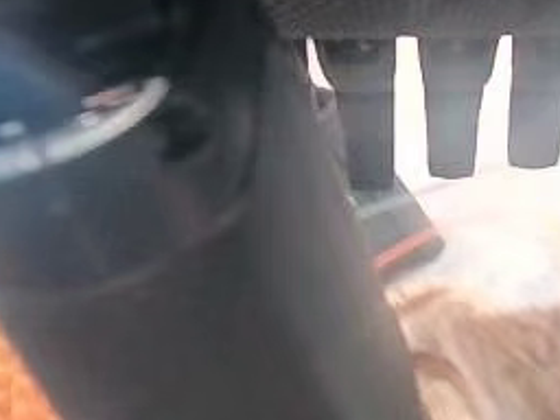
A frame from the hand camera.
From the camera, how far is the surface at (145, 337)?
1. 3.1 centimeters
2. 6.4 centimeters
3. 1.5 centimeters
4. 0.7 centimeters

2

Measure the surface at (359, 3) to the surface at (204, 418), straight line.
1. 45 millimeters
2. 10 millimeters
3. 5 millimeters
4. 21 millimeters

1

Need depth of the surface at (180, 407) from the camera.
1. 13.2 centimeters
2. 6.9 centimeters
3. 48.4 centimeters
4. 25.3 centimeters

2

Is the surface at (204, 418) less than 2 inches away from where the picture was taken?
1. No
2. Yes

1

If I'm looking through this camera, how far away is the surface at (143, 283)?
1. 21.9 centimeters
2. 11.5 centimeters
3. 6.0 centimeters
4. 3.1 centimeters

3

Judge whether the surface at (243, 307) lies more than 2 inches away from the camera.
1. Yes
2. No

1

